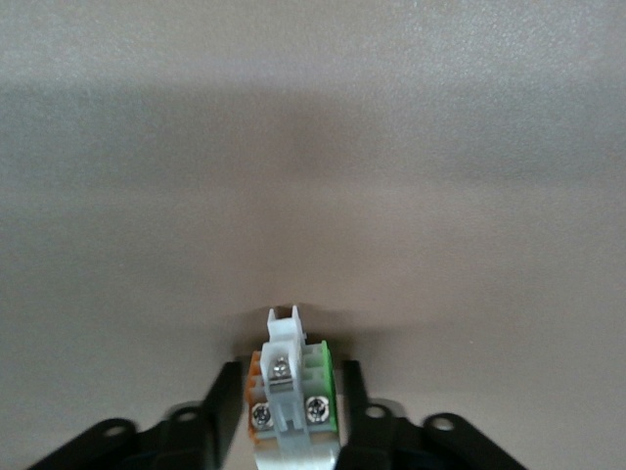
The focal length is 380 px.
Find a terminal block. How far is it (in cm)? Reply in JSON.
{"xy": [290, 386], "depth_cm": 11.7}
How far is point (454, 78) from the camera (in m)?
0.12
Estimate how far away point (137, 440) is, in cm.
11.0
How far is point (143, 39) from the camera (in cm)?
10.9
